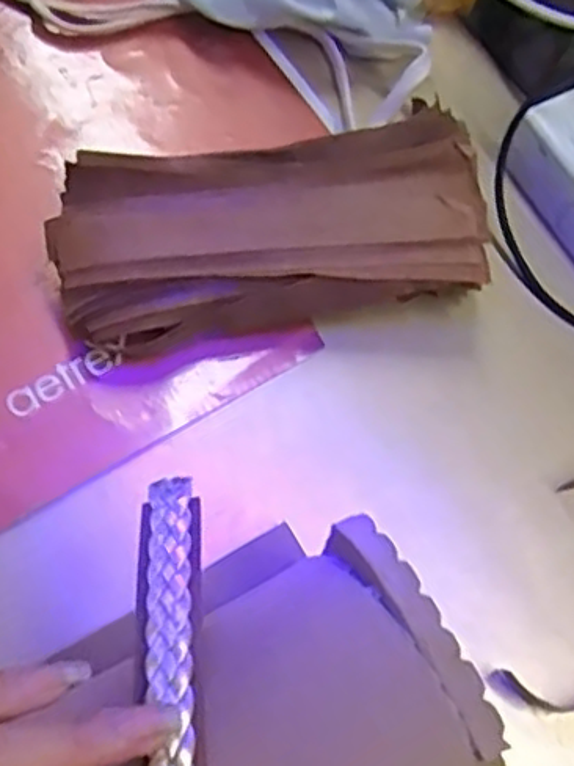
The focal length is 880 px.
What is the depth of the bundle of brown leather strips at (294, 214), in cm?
39.2
